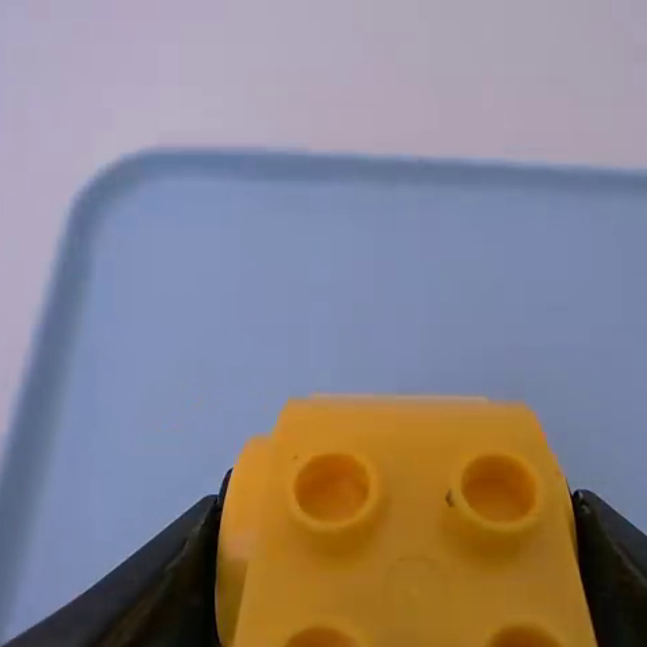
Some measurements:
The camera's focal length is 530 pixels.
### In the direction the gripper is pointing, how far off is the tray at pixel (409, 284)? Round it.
0.12 metres.

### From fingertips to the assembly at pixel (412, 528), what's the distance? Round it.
0.03 metres.

